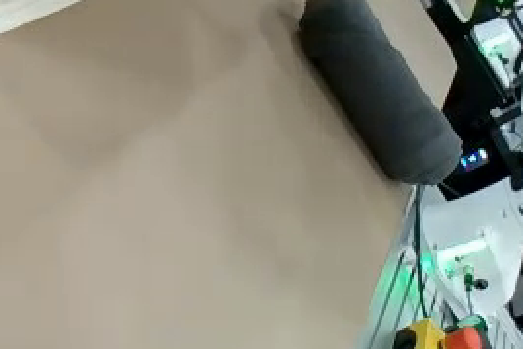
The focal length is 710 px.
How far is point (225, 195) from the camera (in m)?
0.468
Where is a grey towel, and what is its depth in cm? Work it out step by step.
Position in the image: (381, 86)
Edge pixels: (341, 113), (409, 67)
Apparent span = √((409 - 341)² + (113 - 67)²) = 82 px
Real span ≈ 7.9 cm
Depth = focal length · real span / apparent span = 710 · 7.9 / 82 = 68.4 cm
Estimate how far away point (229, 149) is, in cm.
49.5
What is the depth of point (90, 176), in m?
0.374
